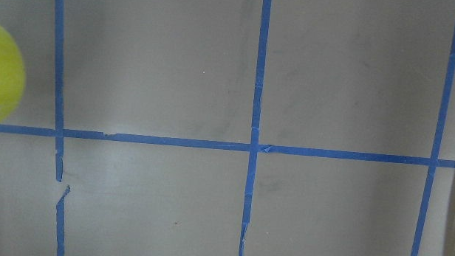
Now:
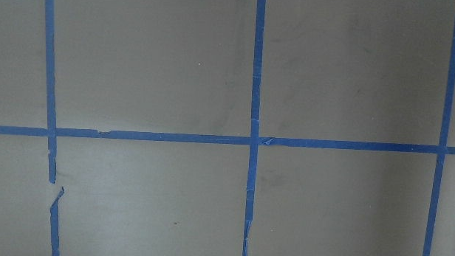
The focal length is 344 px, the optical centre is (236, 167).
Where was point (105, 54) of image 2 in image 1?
[112, 60]
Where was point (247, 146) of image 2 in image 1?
[247, 152]
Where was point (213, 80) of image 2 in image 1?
[216, 88]
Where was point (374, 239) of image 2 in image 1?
[365, 244]
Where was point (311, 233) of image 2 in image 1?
[304, 236]
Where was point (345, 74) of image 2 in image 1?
[343, 86]
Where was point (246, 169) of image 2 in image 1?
[245, 174]
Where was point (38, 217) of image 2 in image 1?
[45, 213]
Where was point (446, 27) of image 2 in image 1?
[444, 45]
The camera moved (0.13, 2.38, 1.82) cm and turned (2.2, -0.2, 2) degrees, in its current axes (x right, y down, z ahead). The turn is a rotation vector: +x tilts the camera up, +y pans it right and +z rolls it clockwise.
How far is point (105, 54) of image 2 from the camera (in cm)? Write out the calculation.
Match in image 1: (112, 60)
Lens distortion: small
With the camera's turn undone = (112, 60) rotated by (-2.2, 0.2, -2) degrees = (111, 79)
Disparity in y = 79 - 54 = 25 px
Pixels from centre = 79 - 167 = -88 px
Depth = (focal length * move down - pixels from centre * move ahead) / disparity = (344 * 2.38 - (-88) * 1.82) / 25 = (818.72 - (-160.16)) / 25 = 978.88 / 25 = 39.2 cm
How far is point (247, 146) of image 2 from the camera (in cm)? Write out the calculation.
Match in image 1: (247, 152)
Lens distortion: small
With the camera's turn undone = (247, 152) rotated by (-2.2, 0.2, -2) degrees = (248, 165)
Disparity in y = 165 - 146 = 19 px
Pixels from centre = 165 - 167 = -2 px
Depth = (focal length * move down - pixels from centre * move ahead) / disparity = (344 * 2.38 - (-2) * 1.82) / 19 = (818.72 - (-3.64)) / 19 = 822.36 / 19 = 43.3 cm
